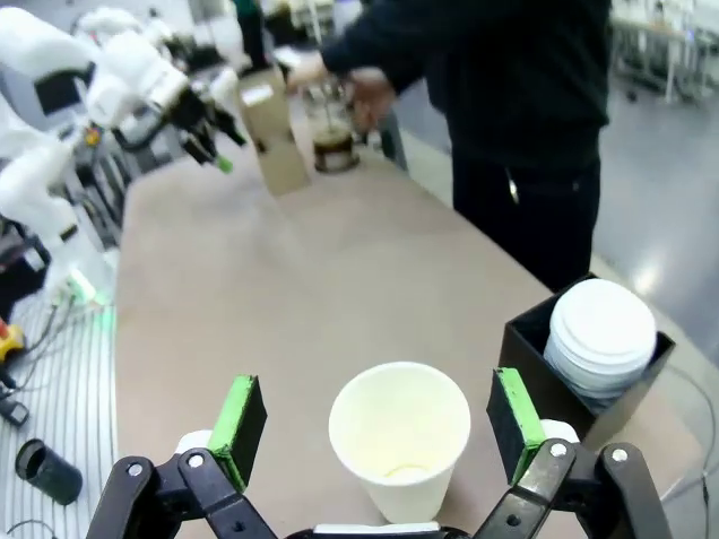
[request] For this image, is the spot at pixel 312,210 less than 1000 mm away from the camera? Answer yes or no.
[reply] Yes
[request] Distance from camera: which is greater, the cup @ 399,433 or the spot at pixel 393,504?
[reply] The cup @ 399,433
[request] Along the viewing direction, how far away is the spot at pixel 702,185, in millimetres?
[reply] 2186 mm
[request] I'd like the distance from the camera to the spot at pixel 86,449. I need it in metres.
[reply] 0.591 m
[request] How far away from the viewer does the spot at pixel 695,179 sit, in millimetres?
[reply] 2260 mm
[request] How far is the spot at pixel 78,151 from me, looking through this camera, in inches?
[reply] 77.8 in
